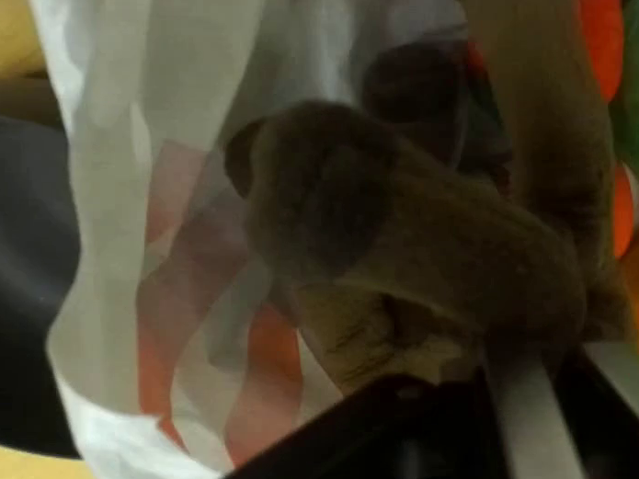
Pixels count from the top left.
* **camera depth of the brown plush toy @ (441, 240) (centimeters):** 11.0
* **depth order the spot at pixel (36, 380) vs the spot at pixel (108, 42) - farther:** spot at pixel (36, 380)
* **the spot at pixel (552, 347) camera distance (centimeters):** 12.1
* **the spot at pixel (576, 96) depth (centimeters):** 13.3
* **deeper object, the spot at pixel (50, 398) vs the spot at pixel (598, 305):** spot at pixel (50, 398)
